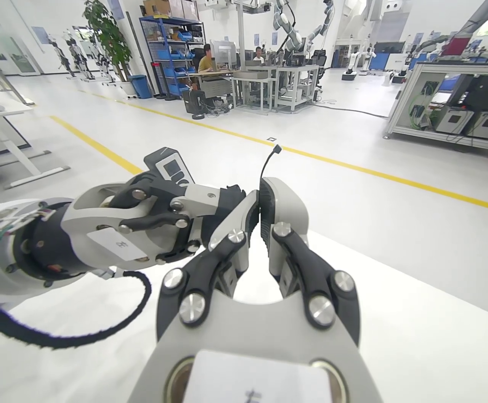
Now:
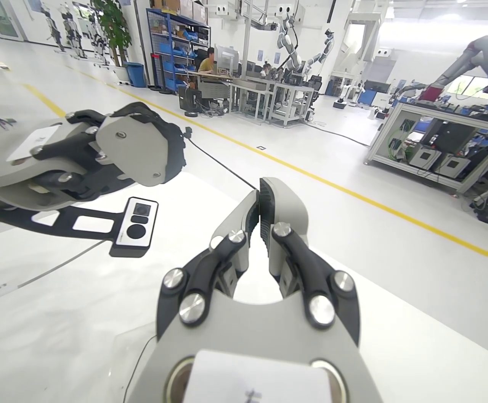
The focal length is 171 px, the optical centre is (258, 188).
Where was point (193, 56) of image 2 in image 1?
[190, 56]
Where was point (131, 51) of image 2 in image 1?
[132, 64]
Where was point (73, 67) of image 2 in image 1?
[85, 90]
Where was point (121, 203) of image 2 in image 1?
hidden
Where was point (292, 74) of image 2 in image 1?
[293, 55]
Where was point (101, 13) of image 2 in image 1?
[100, 32]
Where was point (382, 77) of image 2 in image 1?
[394, 35]
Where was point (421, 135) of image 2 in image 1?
[447, 95]
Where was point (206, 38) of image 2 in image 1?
[200, 35]
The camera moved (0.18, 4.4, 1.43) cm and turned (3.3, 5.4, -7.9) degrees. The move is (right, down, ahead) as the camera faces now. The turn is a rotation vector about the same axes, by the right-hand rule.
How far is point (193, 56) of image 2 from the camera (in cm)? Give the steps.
In image 1: (190, 56)
Lens distortion: small
Corrected for the turn = (190, 56) rotated by (-3.3, -5.4, 7.9) degrees = (192, 58)
Parallax in y = 58 - 56 = 2 px, too small to triangulate
Depth ~ 437.0 cm
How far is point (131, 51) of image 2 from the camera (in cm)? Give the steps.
In image 1: (132, 64)
Lens distortion: small
Corrected for the turn = (132, 64) rotated by (-3.3, -5.4, 7.9) degrees = (130, 53)
Parallax in y = 53 - 51 = 2 px, too small to triangulate
Depth ~ 451.0 cm
